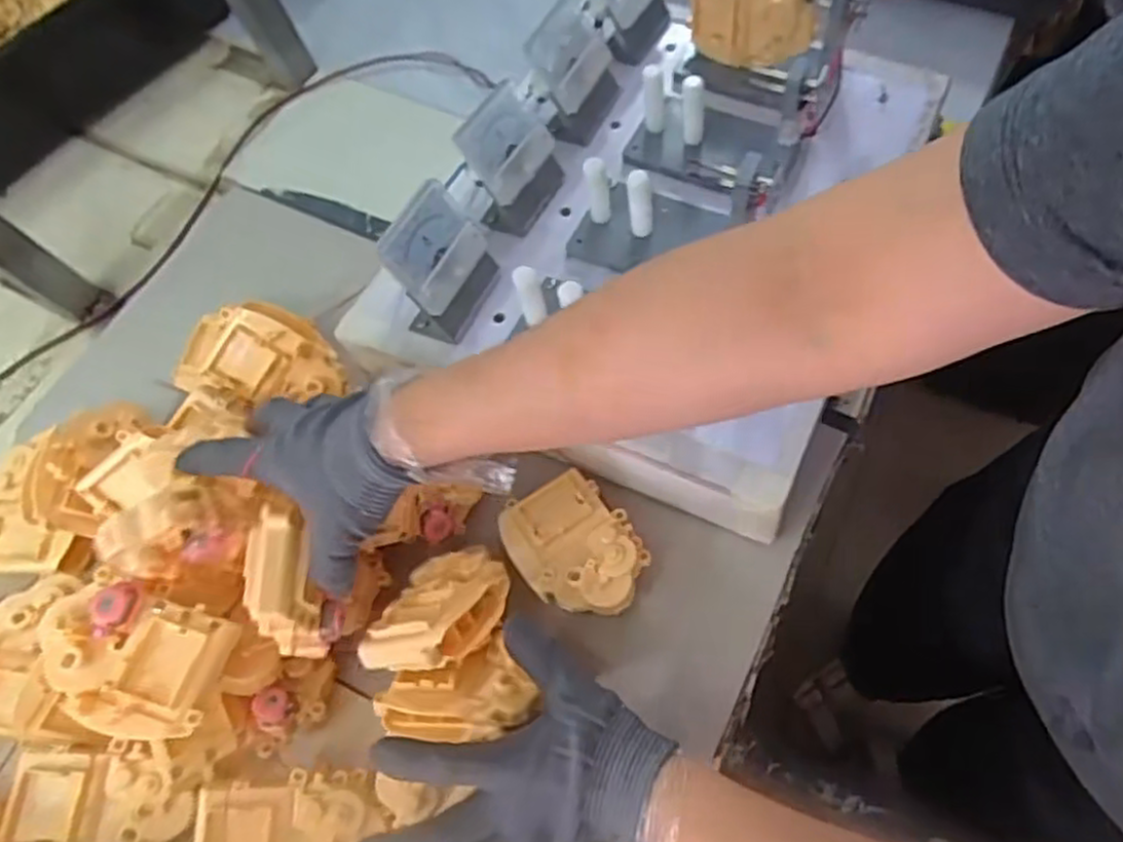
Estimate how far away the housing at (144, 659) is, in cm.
39.7
